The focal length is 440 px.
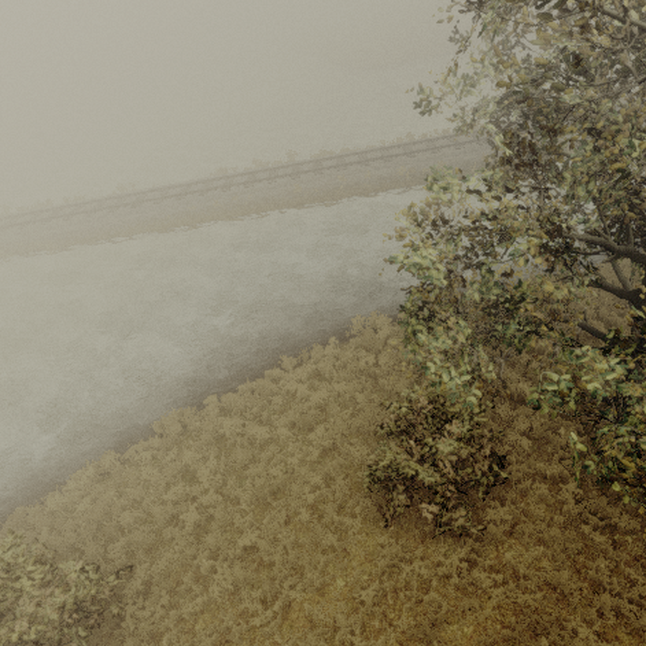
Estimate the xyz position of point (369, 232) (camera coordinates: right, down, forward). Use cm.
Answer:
(237, -447, 2143)

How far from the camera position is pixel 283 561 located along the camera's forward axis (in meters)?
10.0

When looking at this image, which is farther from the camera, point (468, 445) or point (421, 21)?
point (421, 21)

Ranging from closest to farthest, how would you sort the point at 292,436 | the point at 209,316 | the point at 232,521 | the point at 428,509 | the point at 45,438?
the point at 428,509
the point at 232,521
the point at 292,436
the point at 45,438
the point at 209,316

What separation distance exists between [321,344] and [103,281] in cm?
1352

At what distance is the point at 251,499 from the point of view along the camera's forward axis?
11.5m

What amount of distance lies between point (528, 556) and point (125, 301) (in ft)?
62.5

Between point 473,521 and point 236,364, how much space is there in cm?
940

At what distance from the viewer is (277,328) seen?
1700cm

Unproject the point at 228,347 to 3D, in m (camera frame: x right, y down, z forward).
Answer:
(-3.45, 0.91, 16.75)

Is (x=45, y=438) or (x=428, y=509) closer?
(x=428, y=509)

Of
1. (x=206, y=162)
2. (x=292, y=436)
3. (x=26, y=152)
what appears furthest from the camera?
(x=26, y=152)

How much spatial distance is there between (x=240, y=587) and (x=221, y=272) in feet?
47.0

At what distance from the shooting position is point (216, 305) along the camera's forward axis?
19217 millimetres

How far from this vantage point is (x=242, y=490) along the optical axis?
11823 millimetres

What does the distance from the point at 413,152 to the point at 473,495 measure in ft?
70.2

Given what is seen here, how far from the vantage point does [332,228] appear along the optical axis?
22.5 meters

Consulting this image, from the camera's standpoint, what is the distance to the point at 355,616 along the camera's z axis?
871 cm
